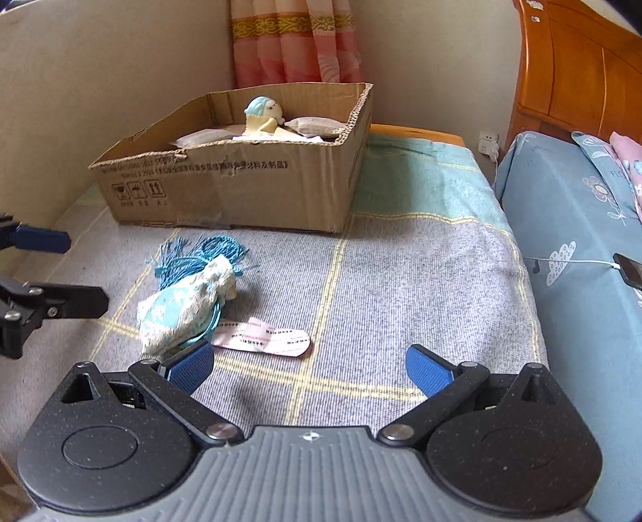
The distance between the lens and the surface at (248, 109) is 348 mm.
The distance between the lens and the blue-capped doll at (262, 111) is 344 mm.
The distance between the lens and the grey checked blanket at (401, 281) is 194 mm.
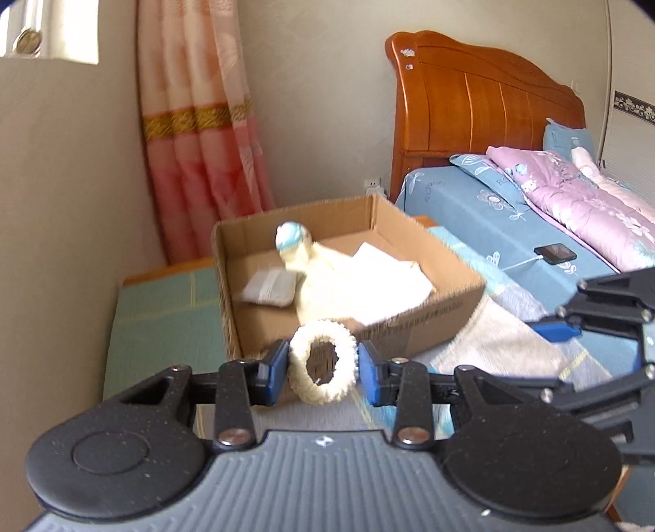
The distance between the lens and the pink curtain at (200, 143) is 664 mm.
The distance between the lens and the cardboard box at (409, 323) is 251 mm.
The distance between the lens and the pink quilt at (581, 200) is 732 mm.
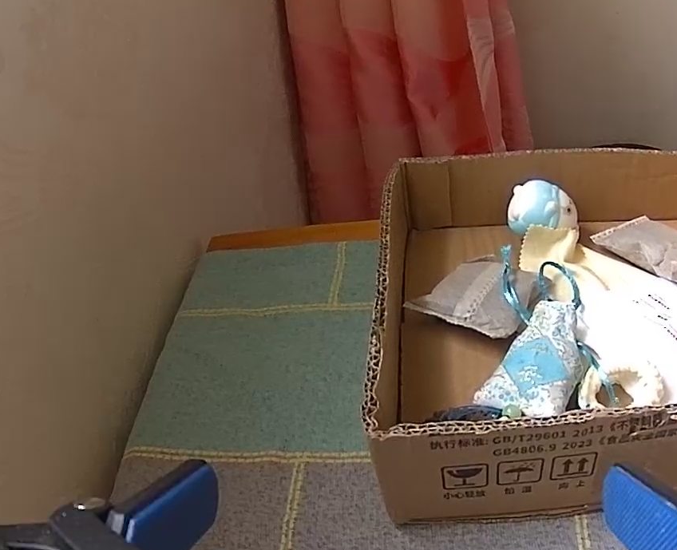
The distance between the lens and the pink curtain at (393, 28) is 742 mm.
The distance between the lens and the surface at (43, 21) is 285 mm.
The distance between the lens and the surface at (387, 524) is 271 mm.
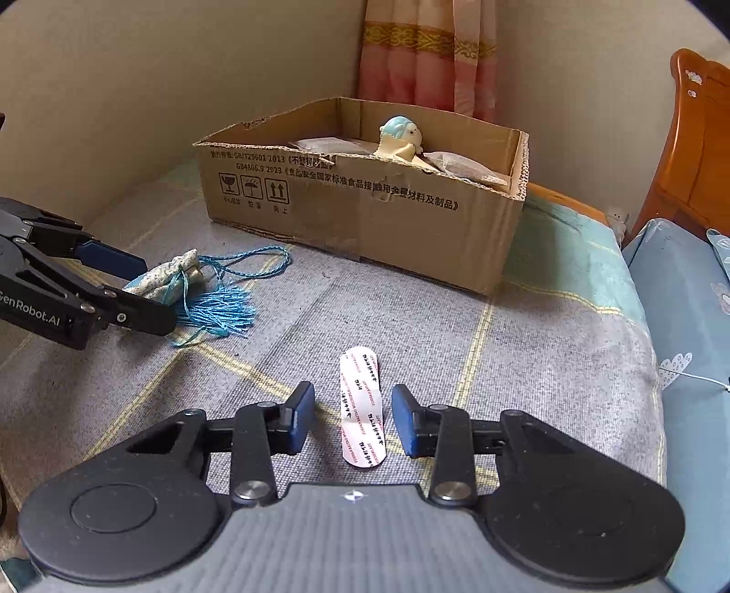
The distance between the lens and the grey blanket at (524, 366) is 181 mm.
The distance between the lens and the white adhesive bandage strip at (357, 366) is 178 mm.
The distance between the lens and the surface at (540, 142) is 896 mm.
